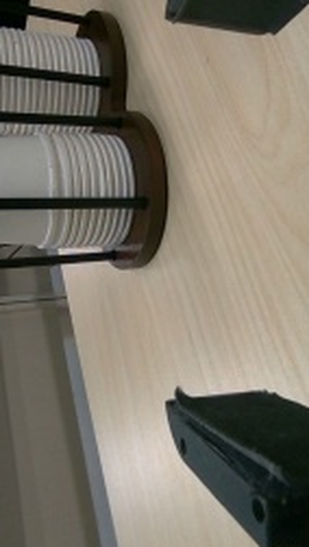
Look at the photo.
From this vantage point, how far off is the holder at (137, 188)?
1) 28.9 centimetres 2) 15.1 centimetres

1)

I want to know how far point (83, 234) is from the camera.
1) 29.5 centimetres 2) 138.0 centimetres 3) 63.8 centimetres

1)

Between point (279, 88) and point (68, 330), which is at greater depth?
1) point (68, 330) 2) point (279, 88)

1)

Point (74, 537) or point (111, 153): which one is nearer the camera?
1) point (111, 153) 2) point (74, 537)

1)

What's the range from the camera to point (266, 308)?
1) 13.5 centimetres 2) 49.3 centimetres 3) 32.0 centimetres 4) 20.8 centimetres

4)

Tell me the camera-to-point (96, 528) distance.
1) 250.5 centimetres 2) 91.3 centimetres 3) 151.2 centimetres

3)

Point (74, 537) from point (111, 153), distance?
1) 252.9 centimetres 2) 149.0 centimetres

2)

